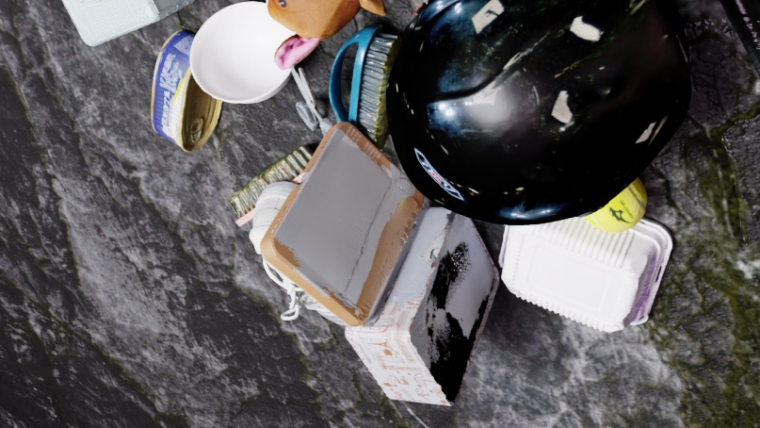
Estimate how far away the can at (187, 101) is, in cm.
101.0
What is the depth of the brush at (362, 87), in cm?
91.0
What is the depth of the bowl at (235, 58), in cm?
94.6
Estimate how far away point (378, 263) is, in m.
0.830
